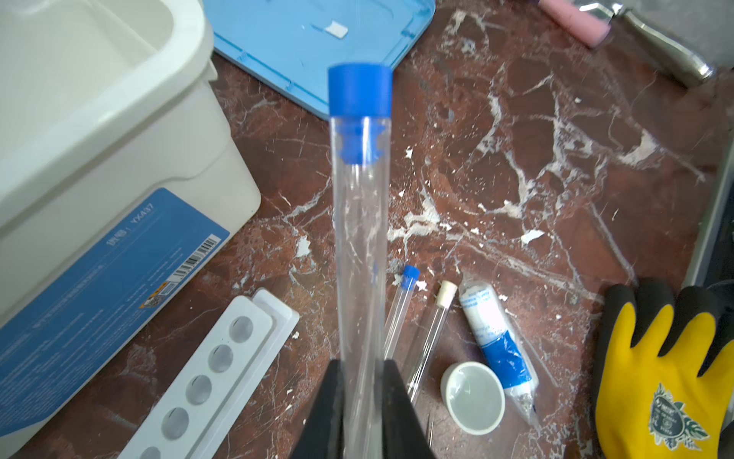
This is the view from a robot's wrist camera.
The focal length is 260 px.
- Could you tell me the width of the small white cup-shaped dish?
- 0.045m
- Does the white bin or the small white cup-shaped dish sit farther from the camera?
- the small white cup-shaped dish
